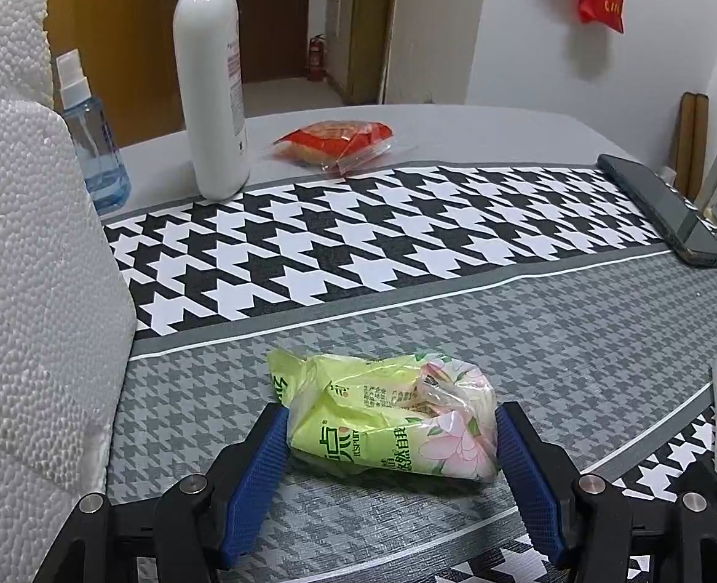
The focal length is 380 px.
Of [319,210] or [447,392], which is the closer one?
[447,392]

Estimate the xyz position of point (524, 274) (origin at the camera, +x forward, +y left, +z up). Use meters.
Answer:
(0.197, -0.092, 0.010)

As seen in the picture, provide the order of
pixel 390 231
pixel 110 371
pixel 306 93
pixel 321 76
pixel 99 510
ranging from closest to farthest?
pixel 99 510
pixel 110 371
pixel 390 231
pixel 306 93
pixel 321 76

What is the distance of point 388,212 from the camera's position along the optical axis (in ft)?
0.771

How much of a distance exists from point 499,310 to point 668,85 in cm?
206.3

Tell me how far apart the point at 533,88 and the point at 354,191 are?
4.289 ft

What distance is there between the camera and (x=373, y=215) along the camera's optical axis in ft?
0.761

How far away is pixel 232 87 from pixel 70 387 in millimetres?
188

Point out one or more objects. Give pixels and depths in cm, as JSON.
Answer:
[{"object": "green tissue pack", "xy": [389, 423], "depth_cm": 10.5}, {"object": "blue spray bottle", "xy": [91, 146], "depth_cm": 21.3}, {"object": "red snack packet", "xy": [337, 140], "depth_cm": 26.1}, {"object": "pump bottle", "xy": [211, 85], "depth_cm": 18.7}]

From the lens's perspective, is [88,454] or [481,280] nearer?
[88,454]

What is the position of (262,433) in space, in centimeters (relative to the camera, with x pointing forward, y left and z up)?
(9.9, 2.7, -3.9)

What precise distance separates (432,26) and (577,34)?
1.884 feet

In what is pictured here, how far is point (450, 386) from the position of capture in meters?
0.119

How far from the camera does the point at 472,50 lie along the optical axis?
41.09 inches

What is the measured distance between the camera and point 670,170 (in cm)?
148.0

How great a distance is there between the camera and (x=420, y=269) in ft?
0.648

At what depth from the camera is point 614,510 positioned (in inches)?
2.22

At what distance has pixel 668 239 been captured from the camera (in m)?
0.232
